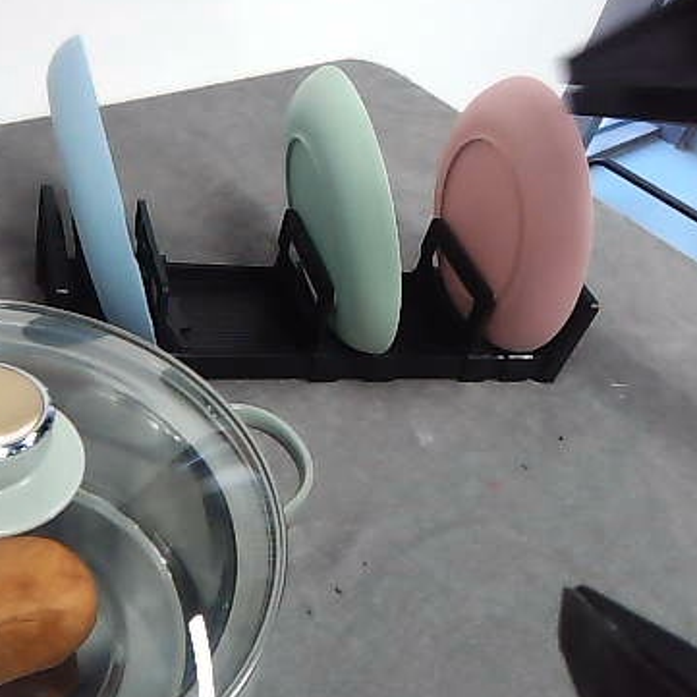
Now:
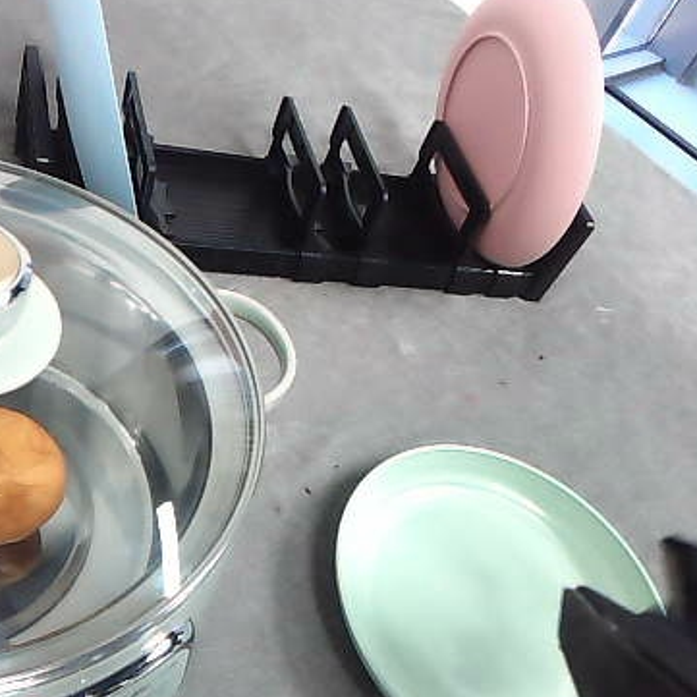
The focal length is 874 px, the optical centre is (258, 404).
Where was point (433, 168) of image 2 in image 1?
[435, 263]
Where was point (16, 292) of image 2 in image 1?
[41, 431]
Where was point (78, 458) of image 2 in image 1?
[109, 579]
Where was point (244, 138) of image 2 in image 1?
[252, 248]
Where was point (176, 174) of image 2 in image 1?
[190, 289]
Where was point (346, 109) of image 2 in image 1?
hidden
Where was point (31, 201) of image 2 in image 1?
[53, 336]
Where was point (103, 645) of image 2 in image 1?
out of view
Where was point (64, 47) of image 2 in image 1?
[76, 189]
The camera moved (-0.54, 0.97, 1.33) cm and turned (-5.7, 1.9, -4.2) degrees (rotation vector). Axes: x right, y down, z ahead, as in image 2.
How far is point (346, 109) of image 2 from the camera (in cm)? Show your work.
Same point in image 1: hidden, so can't triangulate
Depth by eye ≈ 66.5 cm
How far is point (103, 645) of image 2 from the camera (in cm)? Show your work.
Same point in image 1: out of view, so can't triangulate
Depth by eye ≈ 27.9 cm
